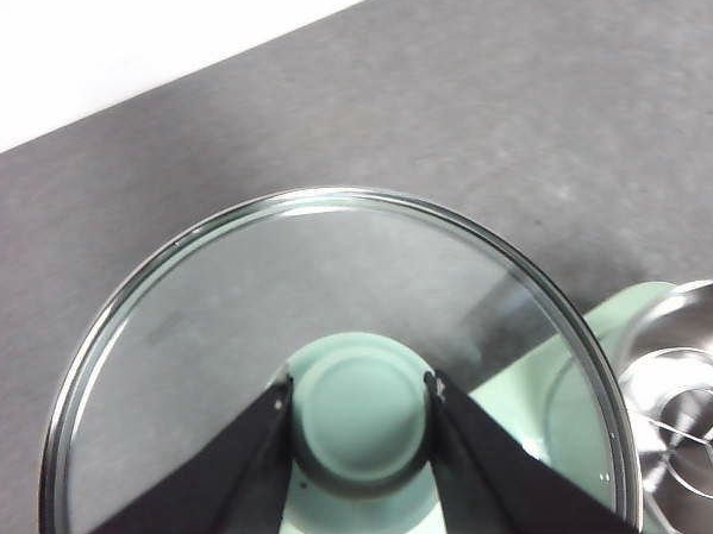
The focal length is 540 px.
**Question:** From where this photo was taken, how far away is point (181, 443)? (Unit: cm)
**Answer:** 37.5 cm

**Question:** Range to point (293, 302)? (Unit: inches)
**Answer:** 15.8 in

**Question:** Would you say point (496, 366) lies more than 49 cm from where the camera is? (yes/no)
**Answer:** no

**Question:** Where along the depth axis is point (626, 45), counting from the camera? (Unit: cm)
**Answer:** 53.7 cm

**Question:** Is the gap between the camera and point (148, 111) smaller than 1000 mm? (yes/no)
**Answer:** yes

